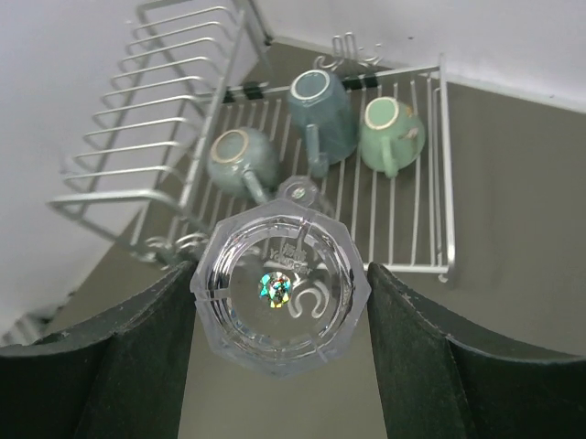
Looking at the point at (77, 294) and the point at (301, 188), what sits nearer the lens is the point at (301, 188).
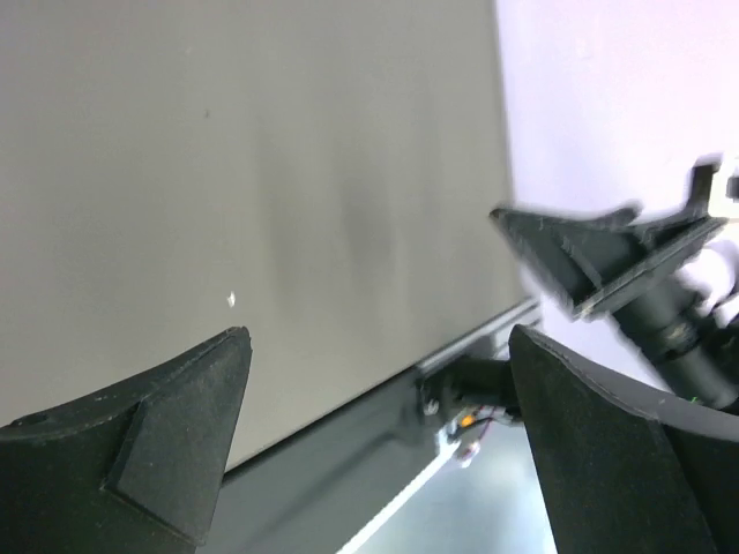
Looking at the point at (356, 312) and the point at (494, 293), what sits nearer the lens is the point at (356, 312).
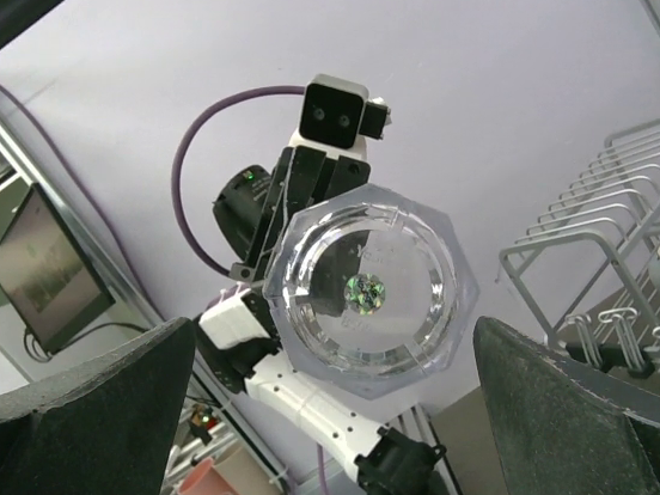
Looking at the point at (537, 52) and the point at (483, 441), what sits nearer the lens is the point at (483, 441).
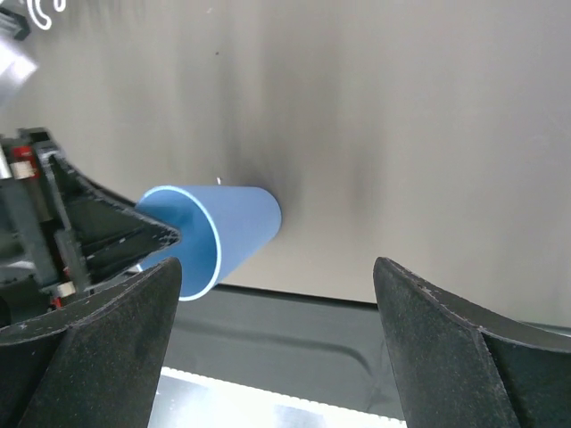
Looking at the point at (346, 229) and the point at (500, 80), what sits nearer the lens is the point at (500, 80).
